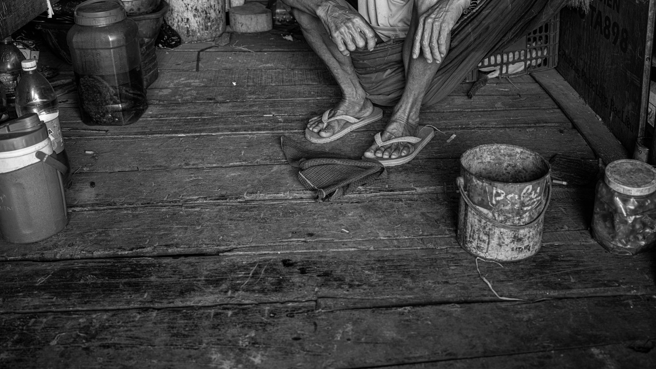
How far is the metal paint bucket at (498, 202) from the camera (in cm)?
181.4
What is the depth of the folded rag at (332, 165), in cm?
225.8
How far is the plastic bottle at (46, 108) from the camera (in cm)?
220.7
